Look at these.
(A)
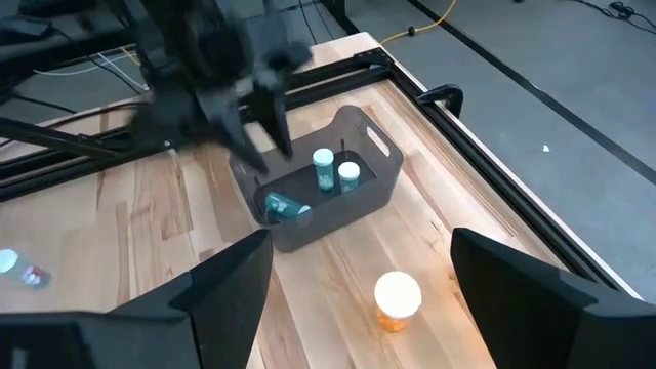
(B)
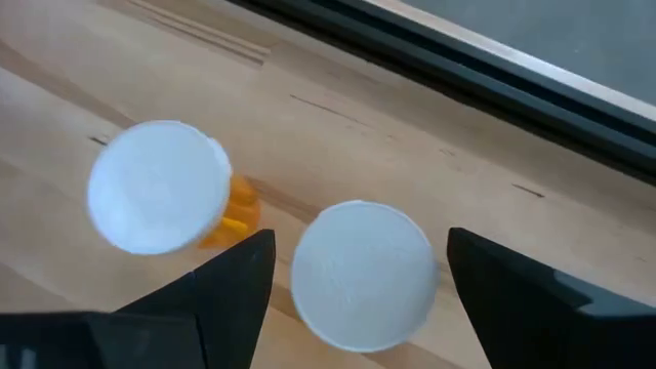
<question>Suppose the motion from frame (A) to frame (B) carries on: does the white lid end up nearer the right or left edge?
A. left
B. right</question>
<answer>A.</answer>
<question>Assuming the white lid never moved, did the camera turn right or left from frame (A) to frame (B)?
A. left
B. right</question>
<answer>B.</answer>
